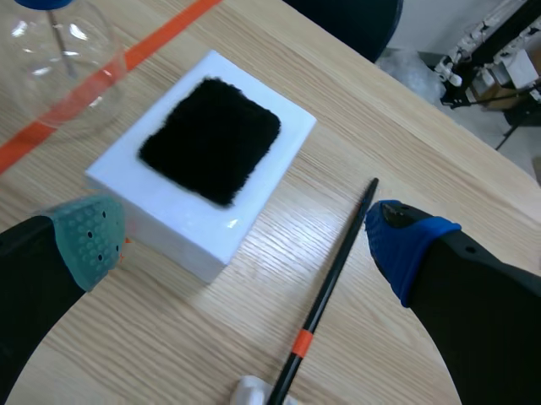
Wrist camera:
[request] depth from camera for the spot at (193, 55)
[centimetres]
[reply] Looks like 37.3cm.
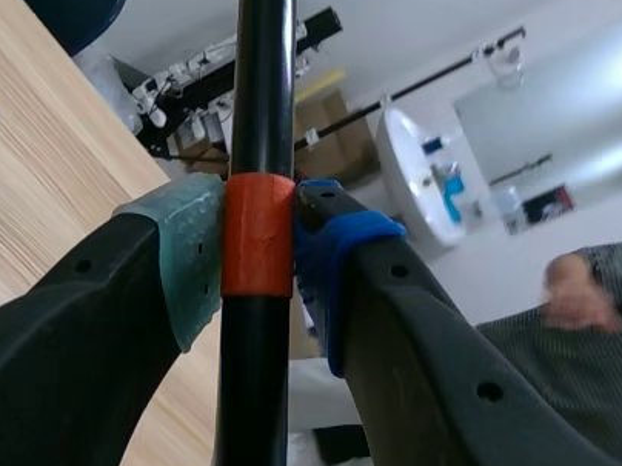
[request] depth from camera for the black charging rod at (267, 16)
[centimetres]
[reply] Looks like 11.6cm.
